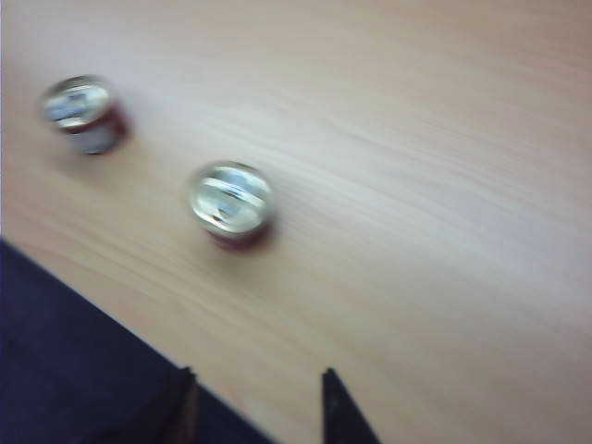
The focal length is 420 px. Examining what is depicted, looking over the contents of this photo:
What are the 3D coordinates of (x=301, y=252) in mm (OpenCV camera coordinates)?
(0, 22, 296)

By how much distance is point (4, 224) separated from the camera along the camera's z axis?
0.332 meters

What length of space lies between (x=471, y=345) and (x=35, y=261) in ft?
1.015

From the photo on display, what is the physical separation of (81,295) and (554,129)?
0.369 metres

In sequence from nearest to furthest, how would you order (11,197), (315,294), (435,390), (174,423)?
(174,423) < (435,390) < (315,294) < (11,197)

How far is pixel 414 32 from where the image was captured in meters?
0.387

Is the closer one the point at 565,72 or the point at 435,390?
the point at 435,390

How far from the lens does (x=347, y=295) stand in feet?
0.912

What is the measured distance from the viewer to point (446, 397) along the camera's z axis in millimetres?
244

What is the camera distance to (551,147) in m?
0.315

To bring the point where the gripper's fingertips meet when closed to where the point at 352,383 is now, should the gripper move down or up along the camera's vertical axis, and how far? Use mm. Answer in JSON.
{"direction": "down", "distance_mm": 60}

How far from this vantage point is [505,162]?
314 millimetres

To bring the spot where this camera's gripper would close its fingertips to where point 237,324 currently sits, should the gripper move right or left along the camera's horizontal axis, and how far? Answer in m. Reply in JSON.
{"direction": "left", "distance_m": 0.033}

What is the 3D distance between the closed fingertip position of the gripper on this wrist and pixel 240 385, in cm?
17.7

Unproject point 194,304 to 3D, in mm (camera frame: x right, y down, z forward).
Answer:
(-72, 57, 285)

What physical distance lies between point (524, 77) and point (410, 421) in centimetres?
28.5

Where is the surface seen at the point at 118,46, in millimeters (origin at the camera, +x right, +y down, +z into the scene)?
(-181, -173, 420)

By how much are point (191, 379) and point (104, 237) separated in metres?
0.260

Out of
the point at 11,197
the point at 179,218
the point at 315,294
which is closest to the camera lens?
the point at 315,294

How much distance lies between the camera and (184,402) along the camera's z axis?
85 mm

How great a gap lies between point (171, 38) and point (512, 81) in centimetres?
31.8

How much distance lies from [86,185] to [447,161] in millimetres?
286

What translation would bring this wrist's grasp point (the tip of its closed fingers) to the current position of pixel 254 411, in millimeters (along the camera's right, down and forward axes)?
(-19, 76, 155)

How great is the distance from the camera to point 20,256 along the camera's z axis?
12.50 inches

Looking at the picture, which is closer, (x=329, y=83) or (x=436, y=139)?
(x=436, y=139)

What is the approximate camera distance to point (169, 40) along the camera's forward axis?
417 millimetres

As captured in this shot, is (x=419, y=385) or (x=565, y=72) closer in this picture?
(x=419, y=385)
